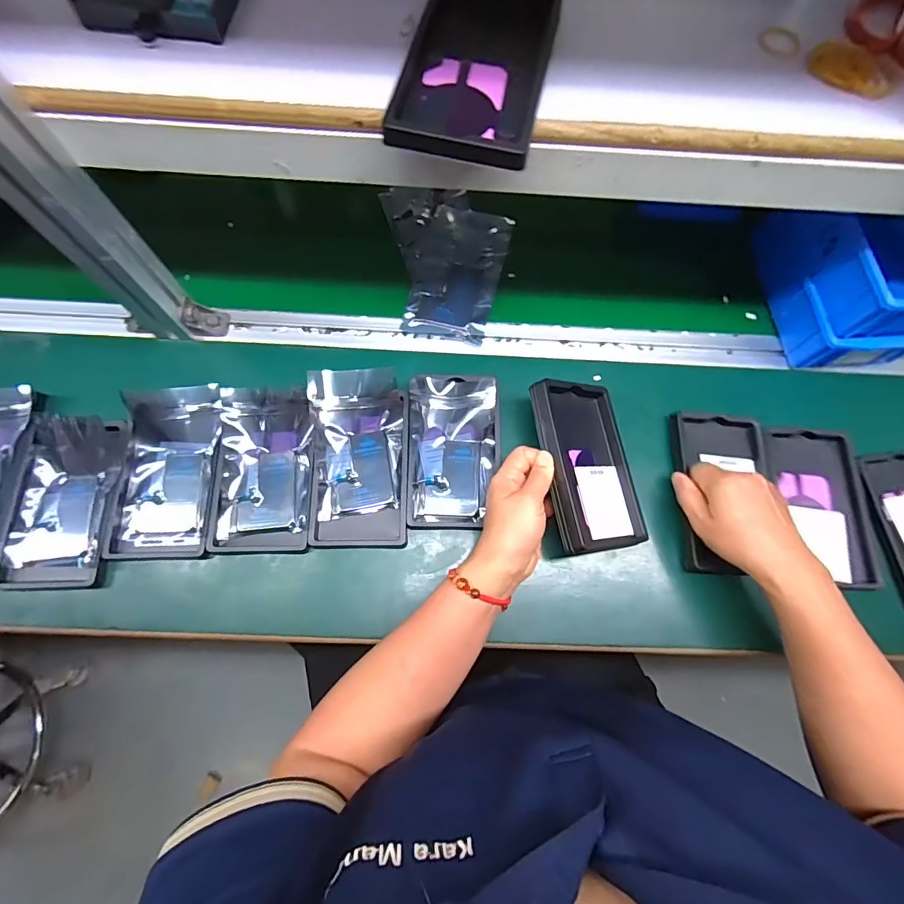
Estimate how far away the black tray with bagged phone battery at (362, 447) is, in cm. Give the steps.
Edge pixels: (354, 370), (360, 546)
Actual span ≈ 17.3 cm
Apparent span = √((360 - 354)² + (546 - 370)²) = 176 px
Focal length ≈ 450 px
Distance = focal length × actual span / apparent span = 450 × 17.3 / 176 = 44.2 cm
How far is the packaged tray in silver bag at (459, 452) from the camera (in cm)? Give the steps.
Edge pixels: (454, 375), (453, 528)
Actual span ≈ 15.4 cm
Apparent span = √((454 - 453)² + (528 - 375)²) = 153 px
Distance = focal length × actual span / apparent span = 450 × 15.4 / 153 = 45.3 cm
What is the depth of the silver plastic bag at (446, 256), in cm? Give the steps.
Edge pixels: (446, 190), (446, 337)
Actual span ≈ 17.4 cm
Apparent span = 337 - 190 = 147 px
Distance = focal length × actual span / apparent span = 450 × 17.4 / 147 = 53.3 cm
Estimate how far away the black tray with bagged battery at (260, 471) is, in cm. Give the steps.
Edge pixels: (268, 389), (256, 552)
Actual span ≈ 15.8 cm
Apparent span = √((268 - 256)² + (552 - 389)²) = 163 px
Distance = focal length × actual span / apparent span = 450 × 15.8 / 163 = 43.6 cm
